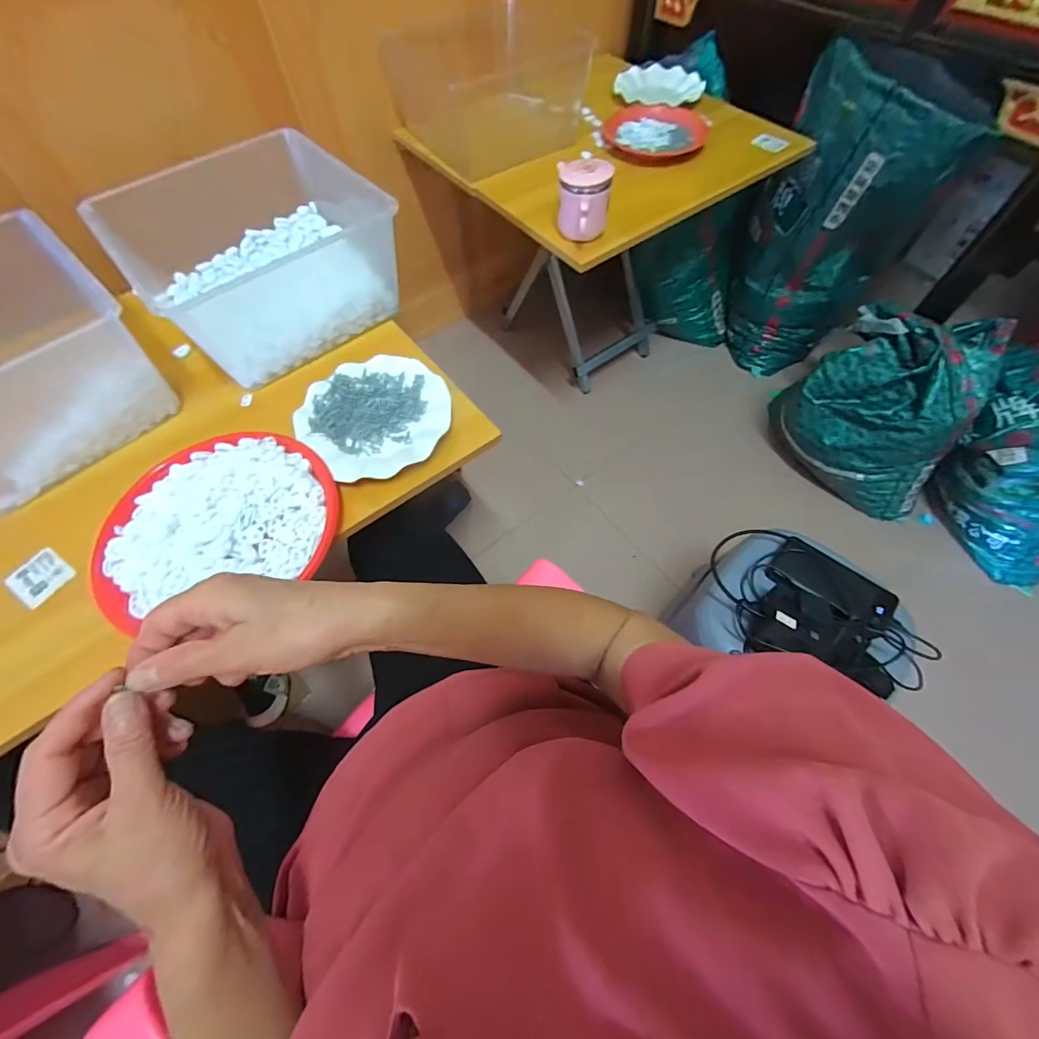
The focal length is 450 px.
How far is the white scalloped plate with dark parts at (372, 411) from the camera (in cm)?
54.4
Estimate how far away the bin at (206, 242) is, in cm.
60.1
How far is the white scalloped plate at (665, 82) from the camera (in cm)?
94.3
